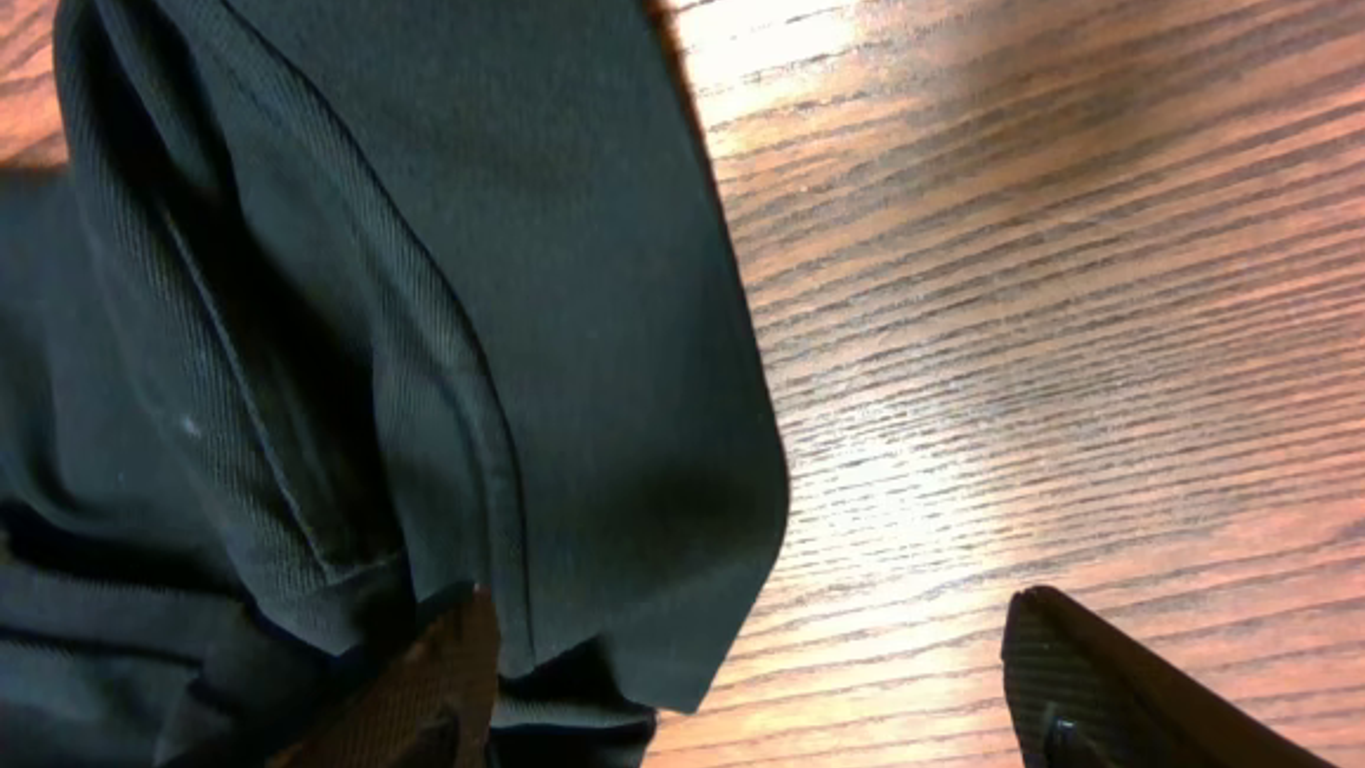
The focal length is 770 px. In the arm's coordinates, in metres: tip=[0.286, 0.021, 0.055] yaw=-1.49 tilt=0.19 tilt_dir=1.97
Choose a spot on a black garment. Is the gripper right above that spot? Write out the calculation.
Black garment: at (381, 362)
Going straight down, the gripper lands at: (808, 370)
Error right in the image ≈ -0.079 m
Error up in the image ≈ 0.004 m
Image right, in the arm's axes = (cos(yaw), sin(yaw)) = (cos(-1.49), sin(-1.49)) = (0.081, -0.997)
Image up, in the arm's axes = (-sin(yaw), cos(yaw)) = (0.997, 0.081)
Move = error right × image right + error up × image up = -0.079 × (0.081, -0.997) + 0.004 × (0.997, 0.081) = (-0.002, 0.079) m
New position = tip + move = (0.286, 0.021) + (-0.002, 0.079) = (0.284, 0.100) m
Distance to move = √((-0.002)² + 0.079²) = 0.079 m
Lined up (within 0.02 m)? 0.079 ≥ 0.02, so no
